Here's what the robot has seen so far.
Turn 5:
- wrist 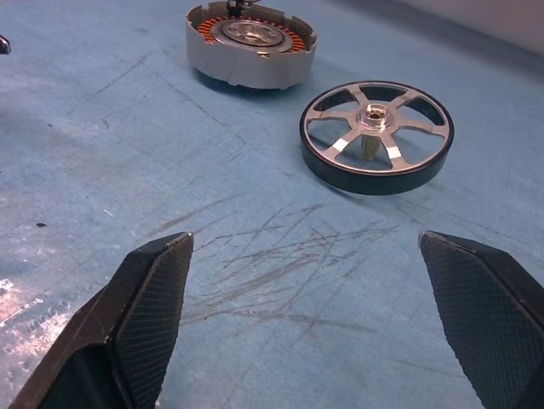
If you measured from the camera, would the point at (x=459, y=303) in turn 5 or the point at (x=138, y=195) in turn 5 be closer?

the point at (x=459, y=303) in turn 5

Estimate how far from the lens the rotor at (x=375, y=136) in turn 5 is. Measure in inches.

about 7 inches

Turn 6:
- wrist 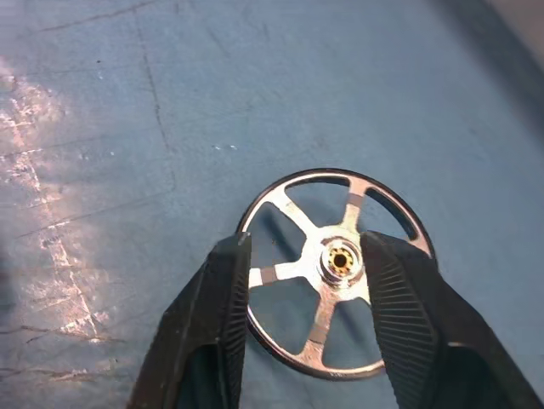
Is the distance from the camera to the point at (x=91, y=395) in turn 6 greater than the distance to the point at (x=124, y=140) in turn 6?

no

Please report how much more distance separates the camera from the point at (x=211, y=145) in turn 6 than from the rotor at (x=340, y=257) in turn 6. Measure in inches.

about 2 inches

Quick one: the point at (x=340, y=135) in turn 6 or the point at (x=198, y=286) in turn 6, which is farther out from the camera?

the point at (x=340, y=135) in turn 6

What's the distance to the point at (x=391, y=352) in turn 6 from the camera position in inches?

about 3 inches

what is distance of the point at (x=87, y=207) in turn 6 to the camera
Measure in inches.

about 6 inches

